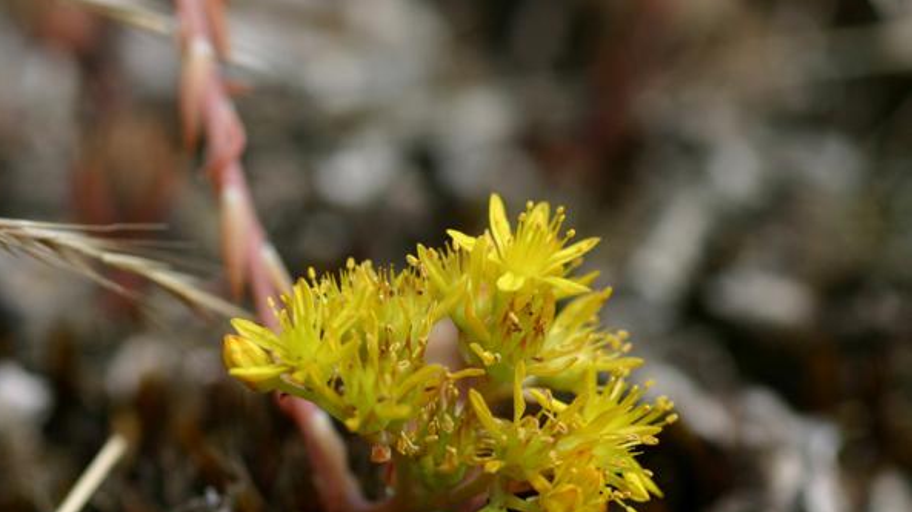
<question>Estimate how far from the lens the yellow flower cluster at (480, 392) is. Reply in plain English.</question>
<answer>The z-distance from the camera to the yellow flower cluster at (480, 392) is 13 centimetres.</answer>
